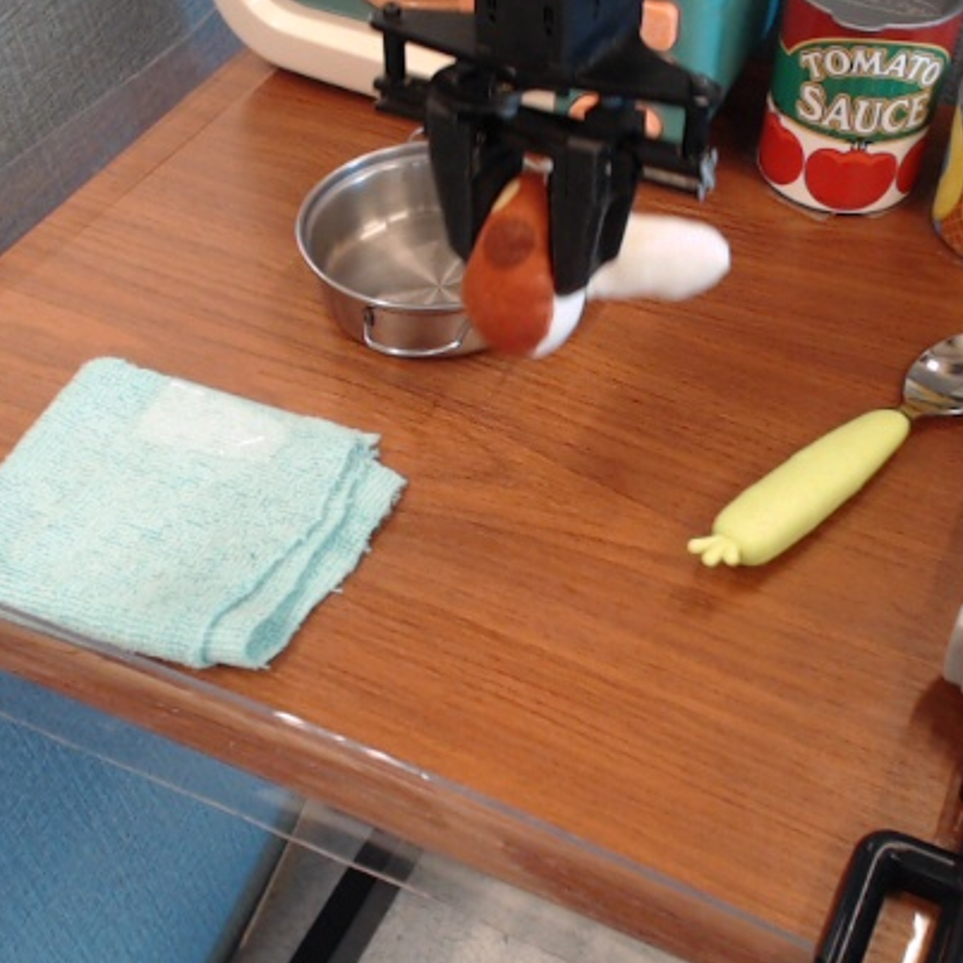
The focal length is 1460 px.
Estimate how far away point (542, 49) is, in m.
0.37
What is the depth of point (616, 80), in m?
0.37
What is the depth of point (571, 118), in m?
0.39
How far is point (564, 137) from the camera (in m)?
0.39
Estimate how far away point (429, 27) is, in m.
0.39
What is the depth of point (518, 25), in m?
0.37
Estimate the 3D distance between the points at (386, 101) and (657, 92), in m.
0.09
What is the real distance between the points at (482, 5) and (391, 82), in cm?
4.8
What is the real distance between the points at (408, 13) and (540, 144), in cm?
5.3
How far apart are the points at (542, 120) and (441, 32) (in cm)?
3.6
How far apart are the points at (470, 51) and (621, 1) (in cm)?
4.2
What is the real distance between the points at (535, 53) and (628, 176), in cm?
4.0
